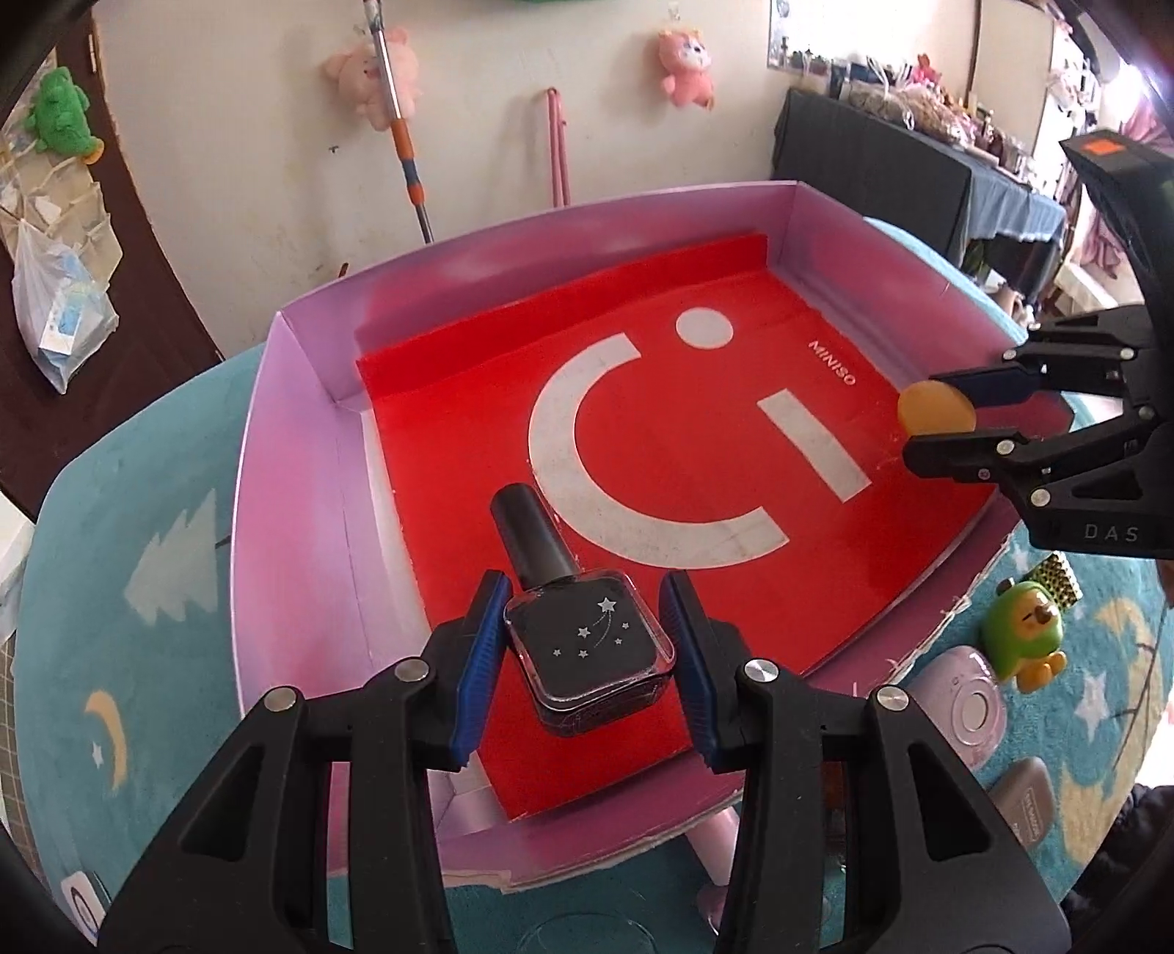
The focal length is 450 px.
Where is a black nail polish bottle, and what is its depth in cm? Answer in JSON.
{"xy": [596, 657], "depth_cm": 9.3}
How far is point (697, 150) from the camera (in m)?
1.060
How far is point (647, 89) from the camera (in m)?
0.868
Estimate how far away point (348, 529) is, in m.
0.175
